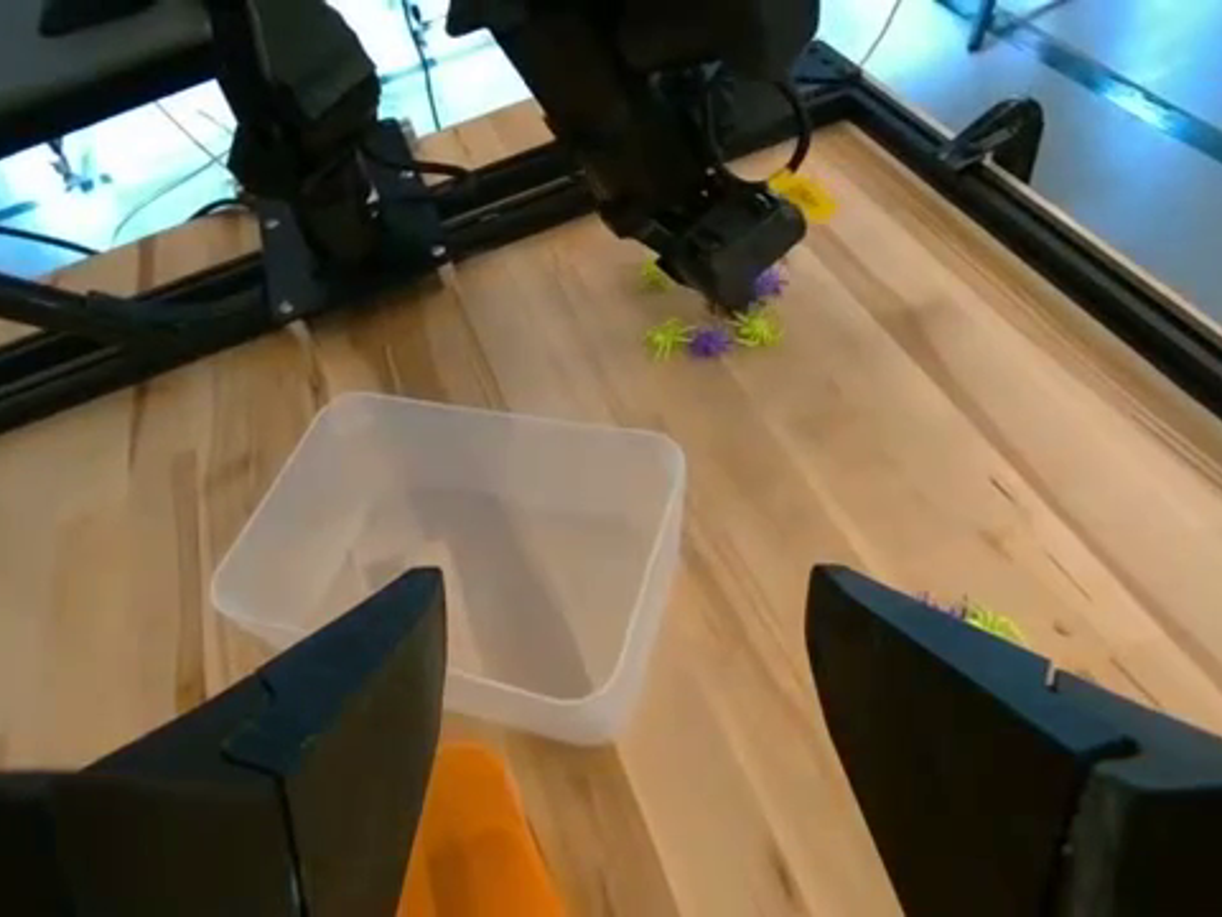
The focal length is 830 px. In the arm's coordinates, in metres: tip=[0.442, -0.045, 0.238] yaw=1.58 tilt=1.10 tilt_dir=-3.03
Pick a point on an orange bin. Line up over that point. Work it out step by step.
Orange bin: at (479, 877)
Going straight down, the gripper lands: below the image
Error right in the image ≈ -0.095 m
Error up in the image ≈ 0.035 m
Image right, in the arm's axes = (cos(yaw), sin(yaw)) = (cos(1.58), sin(1.58)) = (-0.009, 1.000)
Image up, in the arm's axes = (-sin(yaw), cos(yaw)) = (-1.000, -0.009)
Move = error right × image right + error up × image up = -0.095 × (-0.009, 1.000) + 0.035 × (-1.000, -0.009) = (-0.034, -0.095) m
New position = tip + move = (0.442, -0.045) + (-0.034, -0.095) = (0.408, -0.140) m
Length of the move = √((-0.034)² + (-0.095)²) = 0.101 m
Lined up before moving (within 0.02 m)? 0.101 ≥ 0.02, so no
